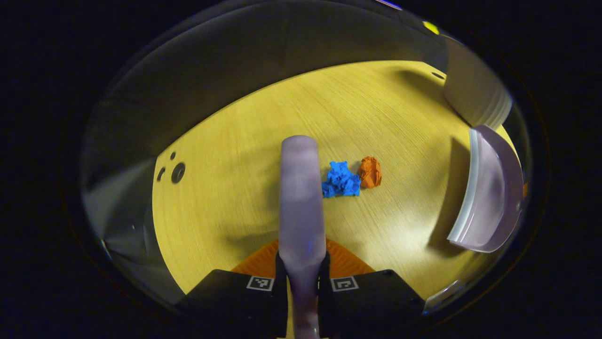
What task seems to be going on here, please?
Possibly clearing crumpled pieces off a table.
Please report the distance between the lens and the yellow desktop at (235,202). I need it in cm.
I'd estimate 18.6 cm.
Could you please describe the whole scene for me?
A wide, rounded view looks down on a yellow wood-look table from a gripper holding a pale, elongated object. Crumpled-looking blue and orange pieces lie near the middle of the table, and pale container-like objects sit toward the right. The surroundings are dark, and the edges of the picture are black.
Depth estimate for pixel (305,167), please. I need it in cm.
Close to 12.9 cm.
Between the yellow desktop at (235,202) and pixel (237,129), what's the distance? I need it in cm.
My estimate is 14.9 cm.
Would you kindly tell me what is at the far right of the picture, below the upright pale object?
It is a pale, open container that looks like a bin or tray tipped on its side.
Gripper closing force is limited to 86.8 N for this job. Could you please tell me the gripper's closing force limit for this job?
The limit is 86.8 N.
